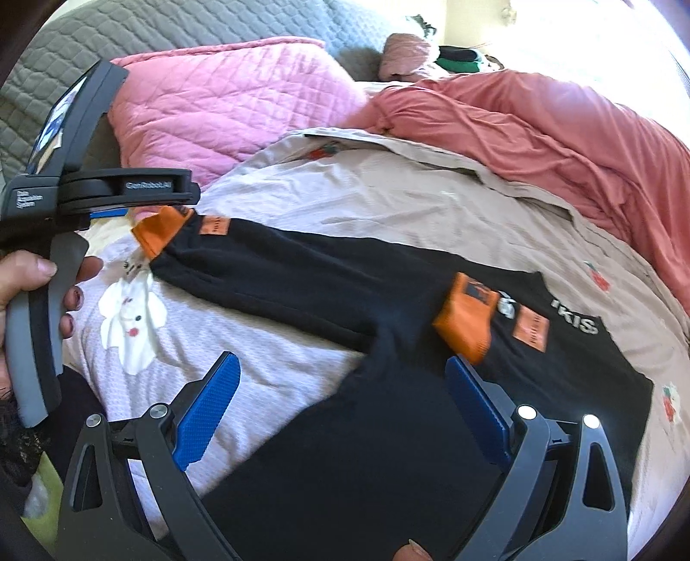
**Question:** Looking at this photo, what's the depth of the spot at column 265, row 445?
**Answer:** 14.6 centimeters from the camera.

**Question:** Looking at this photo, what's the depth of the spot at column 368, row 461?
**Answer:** 14.7 centimeters from the camera.

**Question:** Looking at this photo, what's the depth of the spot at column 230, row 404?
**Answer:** 17.5 centimeters from the camera.

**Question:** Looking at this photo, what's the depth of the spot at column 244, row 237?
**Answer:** 30.7 centimeters from the camera.

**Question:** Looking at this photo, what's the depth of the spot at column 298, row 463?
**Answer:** 14.2 centimeters from the camera.

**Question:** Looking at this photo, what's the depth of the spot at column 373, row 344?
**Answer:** 20.1 centimeters from the camera.

